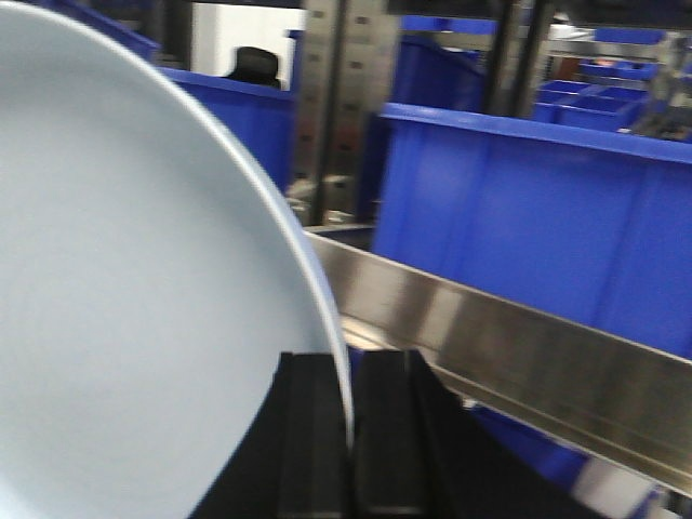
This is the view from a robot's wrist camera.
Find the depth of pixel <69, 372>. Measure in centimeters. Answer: ~16.0 cm
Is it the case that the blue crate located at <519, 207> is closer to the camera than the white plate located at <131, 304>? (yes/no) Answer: no
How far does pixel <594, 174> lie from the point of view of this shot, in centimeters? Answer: ~42.6 cm
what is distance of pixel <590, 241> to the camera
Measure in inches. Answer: ~17.2 in
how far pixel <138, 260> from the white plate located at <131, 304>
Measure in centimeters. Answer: ~1.4 cm
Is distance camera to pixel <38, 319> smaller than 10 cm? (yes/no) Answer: no
